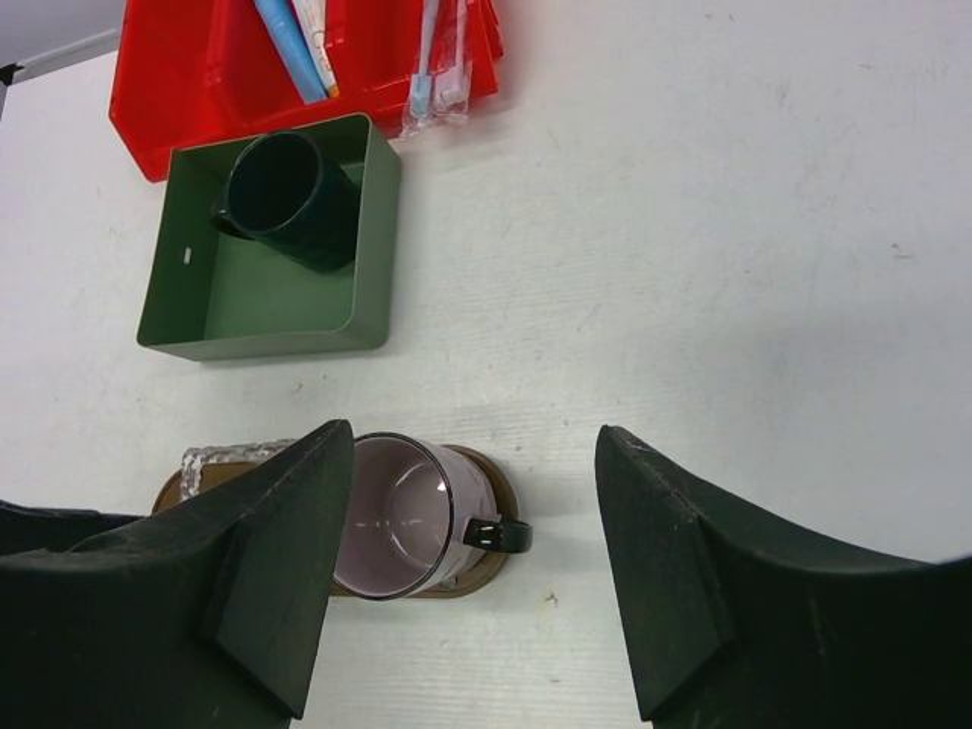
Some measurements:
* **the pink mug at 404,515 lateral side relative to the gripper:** left
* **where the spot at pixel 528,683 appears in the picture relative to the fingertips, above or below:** below
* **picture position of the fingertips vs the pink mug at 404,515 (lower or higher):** higher
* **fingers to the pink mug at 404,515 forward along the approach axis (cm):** 10.1
